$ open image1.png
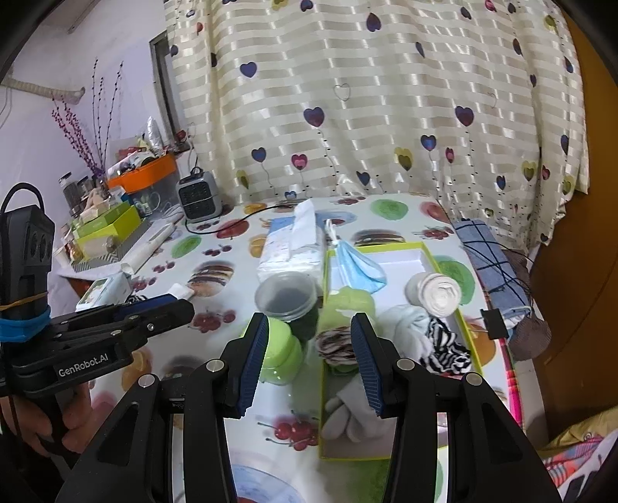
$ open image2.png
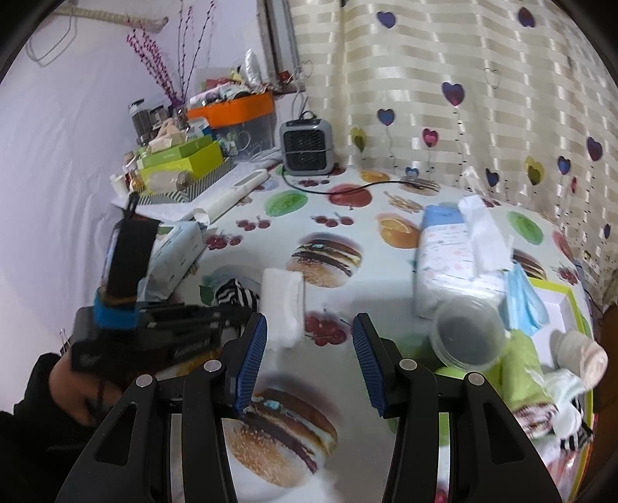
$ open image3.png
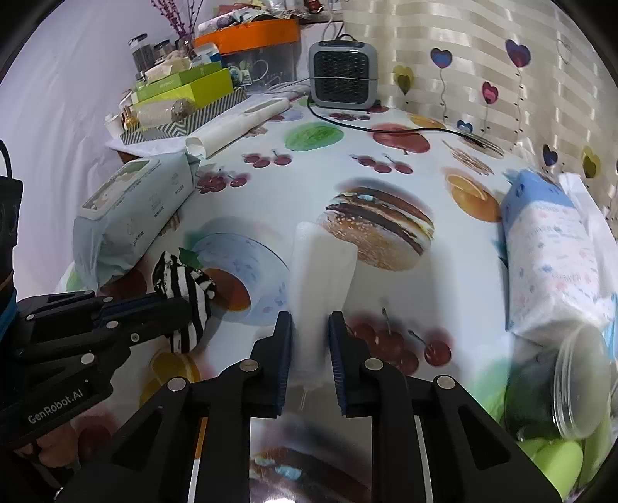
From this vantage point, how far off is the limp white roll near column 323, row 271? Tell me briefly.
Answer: 134 mm.
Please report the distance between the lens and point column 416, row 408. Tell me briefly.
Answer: Roughly 63 mm from the viewpoint.
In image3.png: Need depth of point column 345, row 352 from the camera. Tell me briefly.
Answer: 87 mm or so.
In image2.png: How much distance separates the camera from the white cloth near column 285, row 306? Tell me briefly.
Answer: 249 mm or so.
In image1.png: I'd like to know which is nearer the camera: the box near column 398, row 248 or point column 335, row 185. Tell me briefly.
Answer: That's the box near column 398, row 248.
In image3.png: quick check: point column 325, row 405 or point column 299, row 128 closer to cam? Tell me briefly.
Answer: Point column 325, row 405 is closer.
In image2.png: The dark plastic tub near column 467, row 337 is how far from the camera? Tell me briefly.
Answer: The depth is 145 mm.
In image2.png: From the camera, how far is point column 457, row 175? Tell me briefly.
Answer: Its depth is about 519 mm.
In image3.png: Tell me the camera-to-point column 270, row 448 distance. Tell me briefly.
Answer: About 100 mm.
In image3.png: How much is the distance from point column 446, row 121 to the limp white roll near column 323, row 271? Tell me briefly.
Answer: I'd say 487 mm.
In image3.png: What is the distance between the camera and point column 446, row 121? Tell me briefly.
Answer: Looks like 381 mm.
